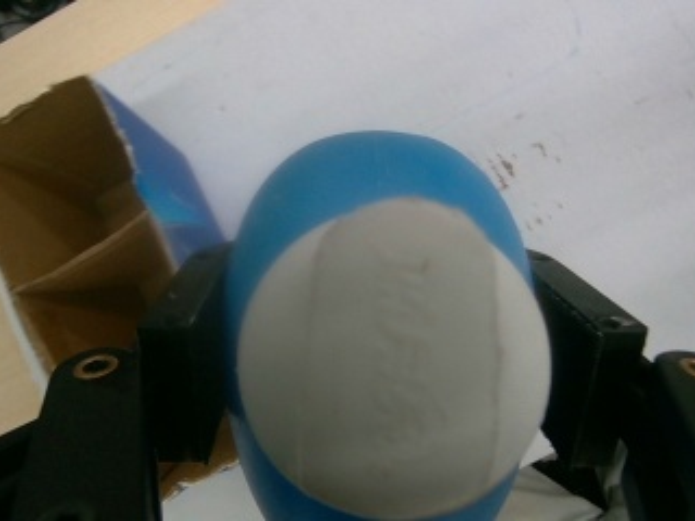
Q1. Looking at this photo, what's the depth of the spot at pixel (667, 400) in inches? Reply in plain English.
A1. 2.7 in, roughly.

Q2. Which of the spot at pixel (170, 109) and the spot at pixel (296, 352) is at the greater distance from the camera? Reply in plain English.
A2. The spot at pixel (170, 109), by depth.

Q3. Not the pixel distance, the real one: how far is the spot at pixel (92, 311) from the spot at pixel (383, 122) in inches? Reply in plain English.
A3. I get 11.5 in.

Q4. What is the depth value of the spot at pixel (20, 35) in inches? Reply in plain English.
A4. Maybe 18.1 in.

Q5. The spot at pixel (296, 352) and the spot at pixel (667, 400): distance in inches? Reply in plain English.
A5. They're about 2.1 in apart.

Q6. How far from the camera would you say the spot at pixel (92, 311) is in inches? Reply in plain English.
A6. Estimated at 13.3 in.

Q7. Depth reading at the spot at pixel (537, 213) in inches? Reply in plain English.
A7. Depth: 16.8 in.

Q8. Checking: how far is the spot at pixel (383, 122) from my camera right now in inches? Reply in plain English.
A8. The depth is 17.0 in.

